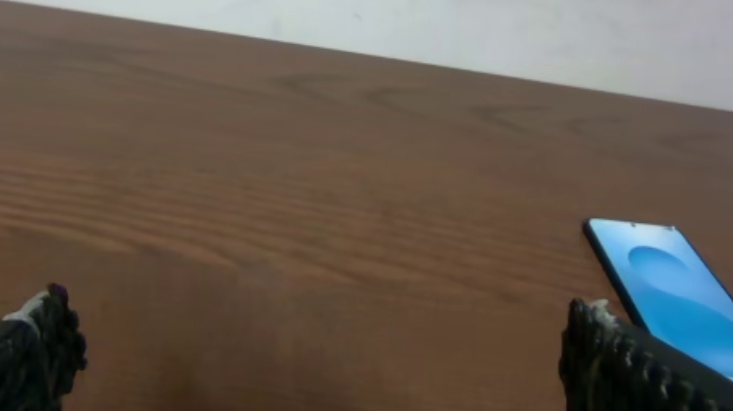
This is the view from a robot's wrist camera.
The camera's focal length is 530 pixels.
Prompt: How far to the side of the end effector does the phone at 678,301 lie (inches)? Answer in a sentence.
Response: The sideways correction needed to align the end effector with the phone at 678,301 is 8.8 in right.

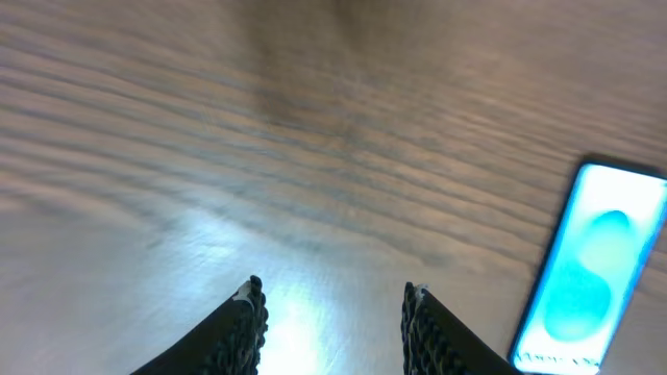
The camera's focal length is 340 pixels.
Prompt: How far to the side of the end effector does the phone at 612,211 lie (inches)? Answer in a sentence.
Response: The sideways correction needed to align the end effector with the phone at 612,211 is 7.2 in right.

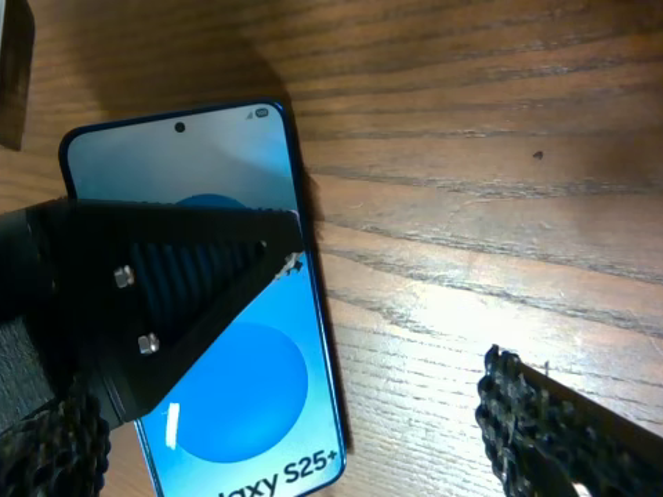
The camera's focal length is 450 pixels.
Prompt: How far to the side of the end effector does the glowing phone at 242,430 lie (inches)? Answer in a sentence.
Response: The sideways correction needed to align the end effector with the glowing phone at 242,430 is 0.5 in left.

